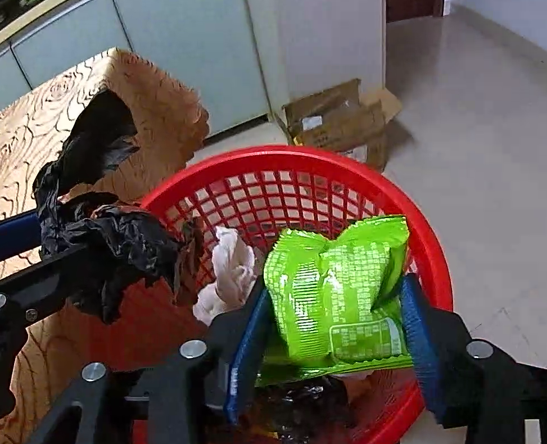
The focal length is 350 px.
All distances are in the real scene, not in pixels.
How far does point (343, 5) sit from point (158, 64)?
587 millimetres

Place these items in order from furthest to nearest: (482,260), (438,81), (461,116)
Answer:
(438,81)
(461,116)
(482,260)

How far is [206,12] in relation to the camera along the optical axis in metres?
0.898

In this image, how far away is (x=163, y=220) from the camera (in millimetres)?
232

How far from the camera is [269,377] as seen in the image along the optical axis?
10.8cm

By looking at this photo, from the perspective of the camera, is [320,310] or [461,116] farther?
[461,116]

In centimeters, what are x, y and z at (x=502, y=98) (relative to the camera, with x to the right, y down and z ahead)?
(95.2, -52.3, 116.1)

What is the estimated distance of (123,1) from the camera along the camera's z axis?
2.566ft

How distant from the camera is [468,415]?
0.188 feet

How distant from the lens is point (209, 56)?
1017mm

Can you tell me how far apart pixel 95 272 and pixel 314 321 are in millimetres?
87

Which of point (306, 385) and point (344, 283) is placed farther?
point (306, 385)

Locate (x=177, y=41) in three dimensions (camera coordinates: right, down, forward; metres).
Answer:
(-0.317, -0.542, 0.940)

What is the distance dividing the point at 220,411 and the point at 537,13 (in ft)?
6.544

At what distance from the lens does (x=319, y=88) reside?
37.30 inches

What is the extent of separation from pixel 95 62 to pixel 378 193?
450mm

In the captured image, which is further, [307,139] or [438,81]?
[438,81]

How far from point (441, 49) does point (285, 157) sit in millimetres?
1710

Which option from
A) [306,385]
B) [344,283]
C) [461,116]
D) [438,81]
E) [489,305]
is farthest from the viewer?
[438,81]

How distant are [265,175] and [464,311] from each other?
2.457ft

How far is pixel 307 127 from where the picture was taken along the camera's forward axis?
38.79 inches

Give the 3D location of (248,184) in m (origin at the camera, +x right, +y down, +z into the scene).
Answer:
(-0.018, -0.026, 0.243)

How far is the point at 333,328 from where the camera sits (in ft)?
0.331
